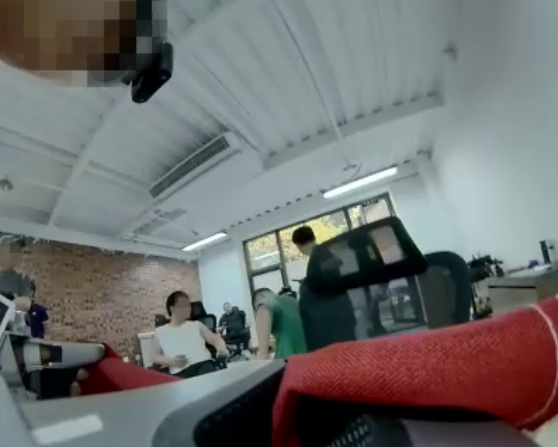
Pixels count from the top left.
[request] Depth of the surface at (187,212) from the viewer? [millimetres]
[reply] 3237 millimetres.
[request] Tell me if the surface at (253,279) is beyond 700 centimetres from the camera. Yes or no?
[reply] No.
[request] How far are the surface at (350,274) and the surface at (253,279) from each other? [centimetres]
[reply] Straight line: 430.7 centimetres.
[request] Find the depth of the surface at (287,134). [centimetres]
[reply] It's about 255.5 centimetres away.
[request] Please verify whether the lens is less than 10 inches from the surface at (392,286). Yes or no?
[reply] No.
